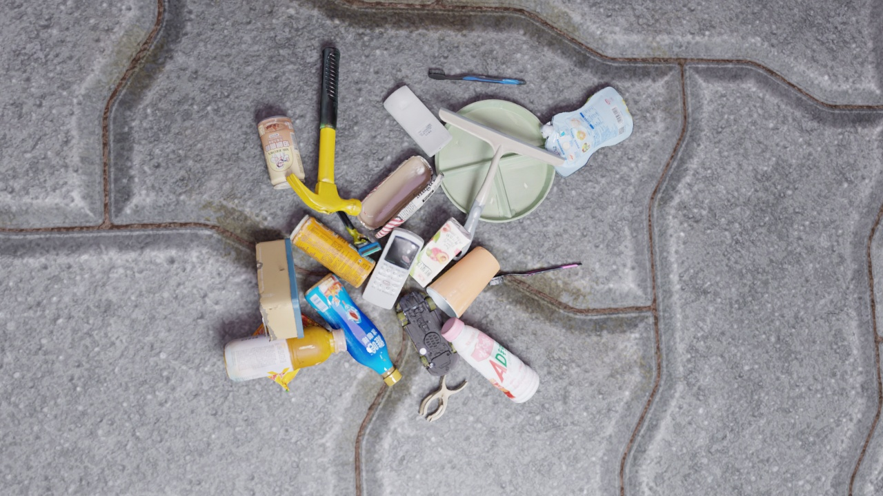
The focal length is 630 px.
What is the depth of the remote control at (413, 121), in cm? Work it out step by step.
Edge pixels: (392, 92), (442, 148)
True size across the line of sight ≈ 13.5 cm
Size in pixels = √((442 − 392)² + (148 − 92)²) = 75 px
Depth = focal length × true size / size in pixels = 630 × 13.5 / 75 = 113.4 cm
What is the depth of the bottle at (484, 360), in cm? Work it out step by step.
Edge pixels: (446, 321), (534, 394)
True size across the line of sight ≈ 20.0 cm
Size in pixels = √((534 − 446)² + (394 − 321)²) = 114 px
Depth = focal length × true size / size in pixels = 630 × 20.0 / 114 = 110.5 cm
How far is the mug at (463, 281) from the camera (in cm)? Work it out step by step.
Edge pixels: (438, 307), (491, 254)
True size across the line of sight ≈ 13.4 cm
Size in pixels = √((491 − 438)² + (307 − 254)²) = 75 px
Depth = focal length × true size / size in pixels = 630 × 13.4 / 75 = 112.6 cm
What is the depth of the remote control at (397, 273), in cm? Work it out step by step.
Edge pixels: (410, 231), (374, 305)
True size across the line of sight ≈ 14.2 cm
Size in pixels = √((410 − 374)² + (305 − 231)²) = 82 px
Depth = focal length × true size / size in pixels = 630 × 14.2 / 82 = 109.1 cm
